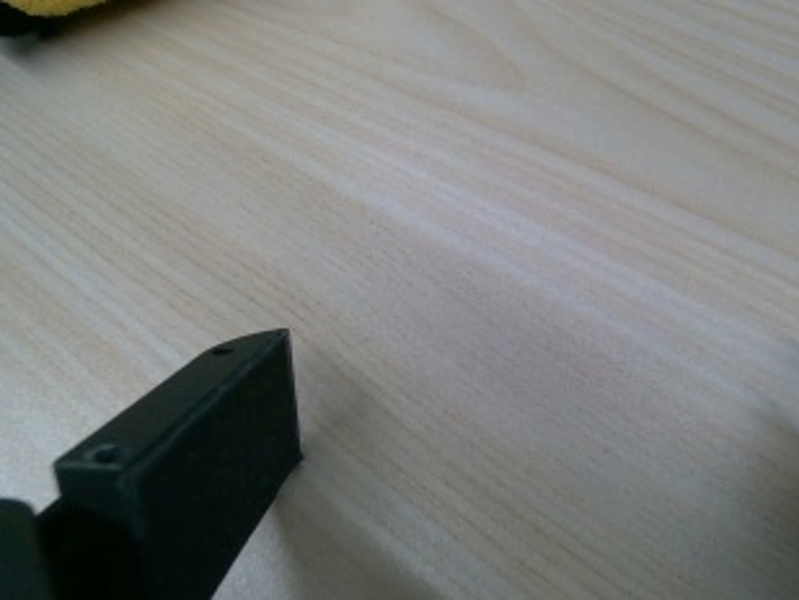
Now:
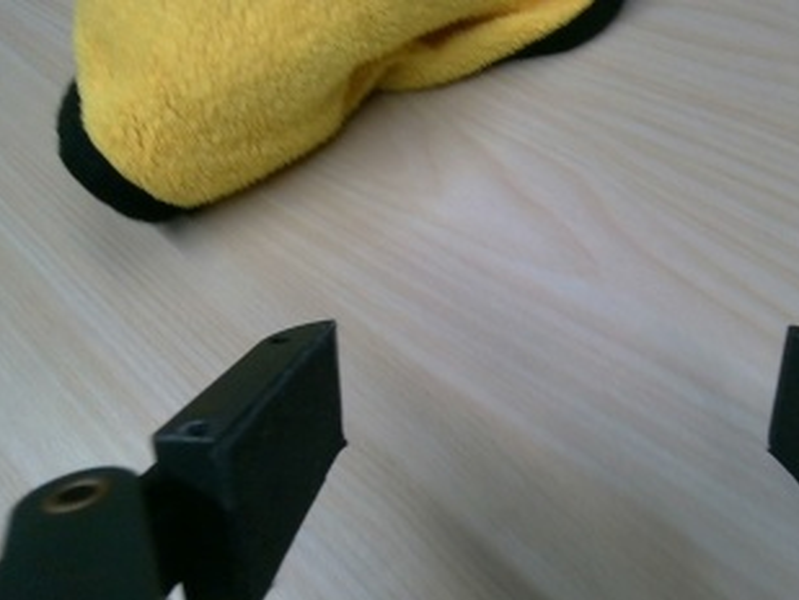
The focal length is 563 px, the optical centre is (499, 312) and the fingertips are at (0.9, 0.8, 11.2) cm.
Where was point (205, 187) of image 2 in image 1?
[61, 1]
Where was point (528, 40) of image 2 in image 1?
out of view
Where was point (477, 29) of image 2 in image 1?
out of view
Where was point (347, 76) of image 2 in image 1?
out of view
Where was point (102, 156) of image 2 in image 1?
out of view
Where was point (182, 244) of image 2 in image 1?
[32, 66]
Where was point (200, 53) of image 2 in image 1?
out of view
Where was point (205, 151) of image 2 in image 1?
out of view
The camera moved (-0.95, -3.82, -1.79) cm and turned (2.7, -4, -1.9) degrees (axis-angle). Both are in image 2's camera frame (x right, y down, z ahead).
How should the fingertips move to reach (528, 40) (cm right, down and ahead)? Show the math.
Match in image 1: out of view, so can't triangulate
Depth by eye ≈ 20.2 cm
Right of the camera = (x - centre x) · depth / focal length = (528 - 499) · 20.2 / 563 = 1.0 cm
Down from the camera = (y - centre y) · depth / focal length = (40 - 312) · 20.2 / 563 = -9.8 cm
Offset = (right, down, depth) - fingertips = (1.0, -9.8, 20.2) - (0.9, 0.8, 11.2) = (0.1, -10.6, 9.0) cm
Would closing now pinch that exact spot? no
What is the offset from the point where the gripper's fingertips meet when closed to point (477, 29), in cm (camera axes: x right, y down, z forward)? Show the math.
Match in image 1: out of view, so can't triangulate
Depth by eye ≈ 19.4 cm
Right of the camera = (x - centre x) · depth / focal length = (477 - 499) · 19.4 / 563 = -0.8 cm
Down from the camera = (y - centre y) · depth / focal length = (29 - 312) · 19.4 / 563 = -9.8 cm
Offset = (right, down, depth) - fingertips = (-0.8, -9.8, 19.4) - (0.9, 0.8, 11.2) = (-1.7, -10.6, 8.2) cm
Would closing now pinch that exact spot? no
